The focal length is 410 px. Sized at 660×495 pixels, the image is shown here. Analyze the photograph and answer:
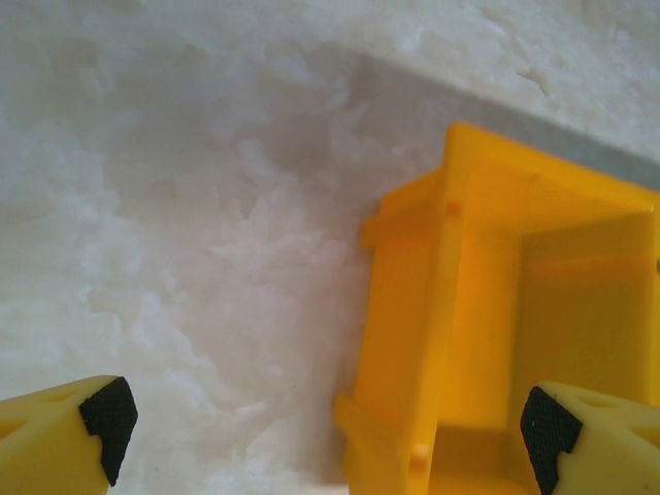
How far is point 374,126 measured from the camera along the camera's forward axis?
0.759 ft

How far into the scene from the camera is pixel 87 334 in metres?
0.175

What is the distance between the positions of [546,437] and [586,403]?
0.52 inches

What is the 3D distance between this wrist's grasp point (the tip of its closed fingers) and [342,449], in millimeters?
131

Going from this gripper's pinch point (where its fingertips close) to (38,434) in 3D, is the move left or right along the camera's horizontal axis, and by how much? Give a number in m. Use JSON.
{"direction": "left", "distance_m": 0.047}

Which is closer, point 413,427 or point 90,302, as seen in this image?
point 413,427

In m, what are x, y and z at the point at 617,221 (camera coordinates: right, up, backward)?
(0.141, 0.014, -0.192)

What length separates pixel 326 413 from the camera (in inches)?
8.08

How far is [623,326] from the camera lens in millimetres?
188

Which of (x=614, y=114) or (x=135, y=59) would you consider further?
(x=614, y=114)

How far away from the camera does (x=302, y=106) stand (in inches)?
8.61

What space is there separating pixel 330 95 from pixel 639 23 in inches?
10.91

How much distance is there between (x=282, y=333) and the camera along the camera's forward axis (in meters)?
0.202

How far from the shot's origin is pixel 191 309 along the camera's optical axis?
0.624 feet

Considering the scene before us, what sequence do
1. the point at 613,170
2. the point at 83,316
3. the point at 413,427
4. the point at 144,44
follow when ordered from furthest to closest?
the point at 613,170 > the point at 144,44 > the point at 83,316 > the point at 413,427

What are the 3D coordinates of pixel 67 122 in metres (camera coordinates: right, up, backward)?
(-0.116, 0.058, -0.182)

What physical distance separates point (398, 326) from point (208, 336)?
8.8cm

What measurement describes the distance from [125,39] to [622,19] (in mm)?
355

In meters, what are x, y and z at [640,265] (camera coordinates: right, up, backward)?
(0.147, -0.007, -0.185)

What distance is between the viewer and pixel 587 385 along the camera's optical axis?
20.1 cm

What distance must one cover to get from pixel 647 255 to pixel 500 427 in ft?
0.397

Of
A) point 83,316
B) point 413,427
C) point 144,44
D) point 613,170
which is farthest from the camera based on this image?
point 613,170

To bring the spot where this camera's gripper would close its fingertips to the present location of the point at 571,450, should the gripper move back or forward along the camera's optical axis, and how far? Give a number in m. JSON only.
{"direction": "back", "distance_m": 0.017}

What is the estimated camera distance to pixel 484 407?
232 millimetres

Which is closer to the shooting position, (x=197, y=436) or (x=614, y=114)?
(x=197, y=436)

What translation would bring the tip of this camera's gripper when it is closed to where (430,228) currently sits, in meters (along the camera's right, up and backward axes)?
(0.041, 0.043, -0.065)

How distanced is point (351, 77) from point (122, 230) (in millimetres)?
147
